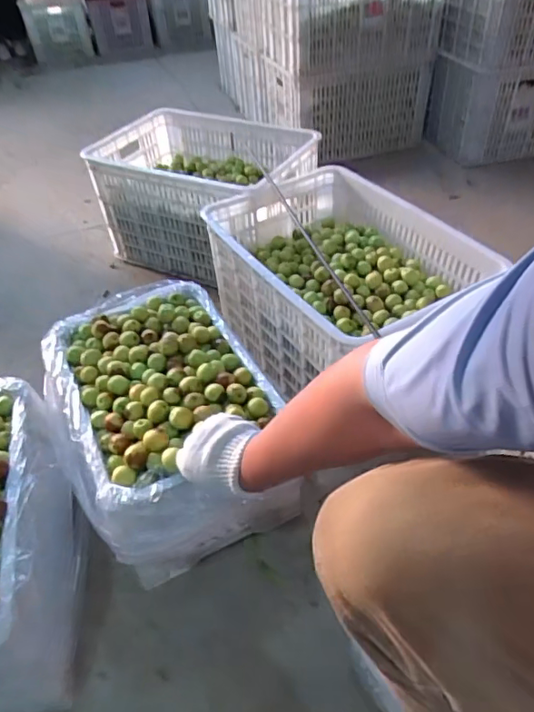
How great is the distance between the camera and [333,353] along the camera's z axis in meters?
0.834

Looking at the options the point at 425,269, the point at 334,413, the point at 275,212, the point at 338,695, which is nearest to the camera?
the point at 334,413

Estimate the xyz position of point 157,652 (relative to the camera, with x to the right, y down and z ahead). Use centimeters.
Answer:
(-15.7, 42.6, 75.8)

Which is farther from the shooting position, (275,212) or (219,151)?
(219,151)

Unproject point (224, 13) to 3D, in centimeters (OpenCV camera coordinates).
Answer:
(-17.7, -143.4, 220.8)

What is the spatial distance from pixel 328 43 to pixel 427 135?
20.02 inches

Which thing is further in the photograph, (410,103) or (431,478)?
(410,103)

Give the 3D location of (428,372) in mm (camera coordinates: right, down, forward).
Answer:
(100, 10, 326)

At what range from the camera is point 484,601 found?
1.069 ft

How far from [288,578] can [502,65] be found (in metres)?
1.829

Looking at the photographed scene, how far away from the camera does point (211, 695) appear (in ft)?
2.367

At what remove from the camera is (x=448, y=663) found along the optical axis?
336mm

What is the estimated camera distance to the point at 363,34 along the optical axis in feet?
6.218

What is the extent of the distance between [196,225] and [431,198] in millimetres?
862

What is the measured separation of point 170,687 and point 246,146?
4.060 feet

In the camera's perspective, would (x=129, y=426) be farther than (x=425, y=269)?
No

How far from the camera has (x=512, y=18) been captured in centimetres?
174.0

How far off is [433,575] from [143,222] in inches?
48.17

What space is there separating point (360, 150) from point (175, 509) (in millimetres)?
1752

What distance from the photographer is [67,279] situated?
4.852ft

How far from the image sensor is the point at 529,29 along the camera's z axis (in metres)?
1.728

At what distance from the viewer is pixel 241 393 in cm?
78.3

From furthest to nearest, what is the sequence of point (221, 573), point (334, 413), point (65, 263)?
1. point (65, 263)
2. point (221, 573)
3. point (334, 413)
